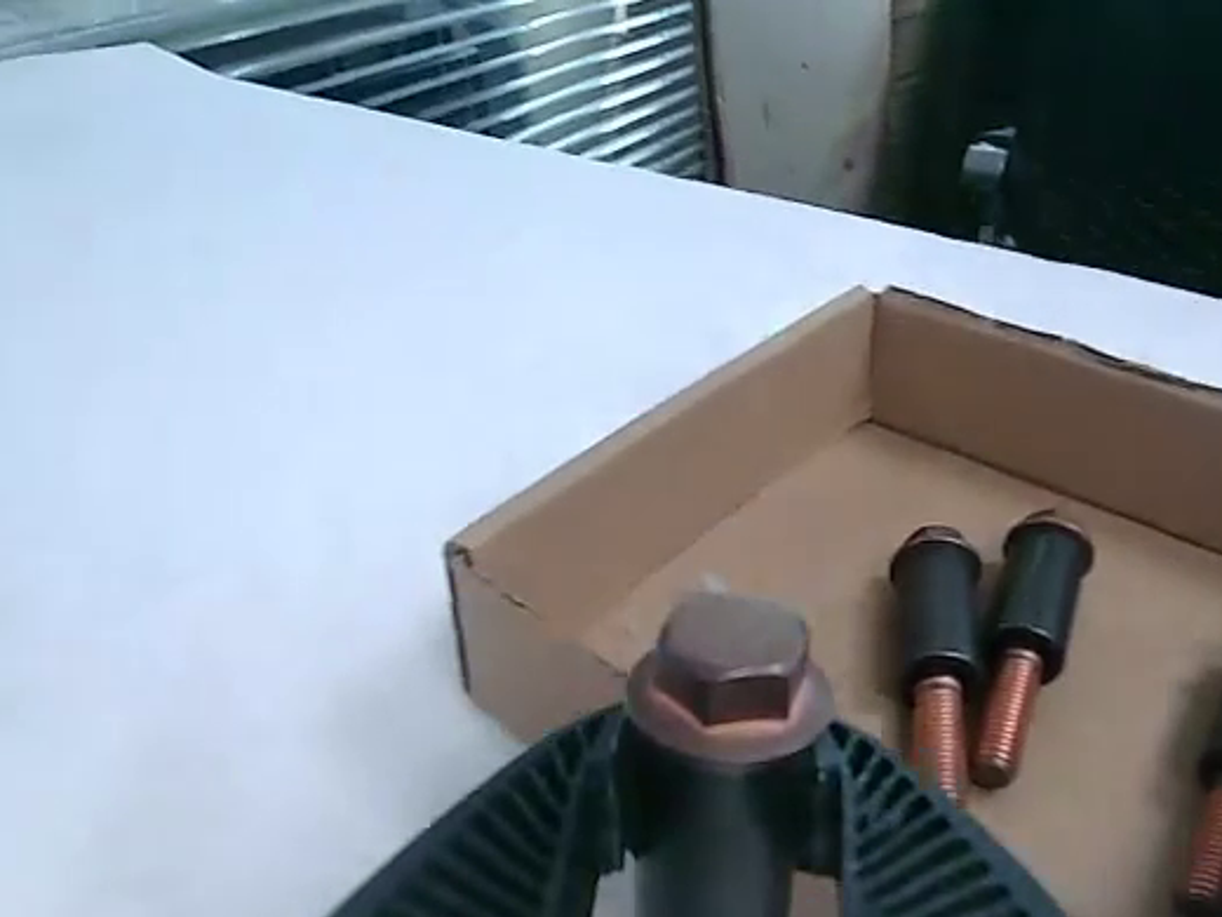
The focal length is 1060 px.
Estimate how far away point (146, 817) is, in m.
0.204
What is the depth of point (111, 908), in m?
0.189
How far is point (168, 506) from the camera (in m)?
0.277
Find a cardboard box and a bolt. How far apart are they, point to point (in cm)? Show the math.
Cardboard box: pixel (896, 412), depth ~ 30.4 cm
Bolt: pixel (1046, 553), depth ~ 24.0 cm
Offset in the image plane ~ 4.8 cm
Depth offset = 30.4 - 24.0 = 6.4 cm
Total distance = sqrt(offset in the image plane**2 + depth offset**2) = sqrt(4.8**2 + 6.4**2) = 8.0 cm
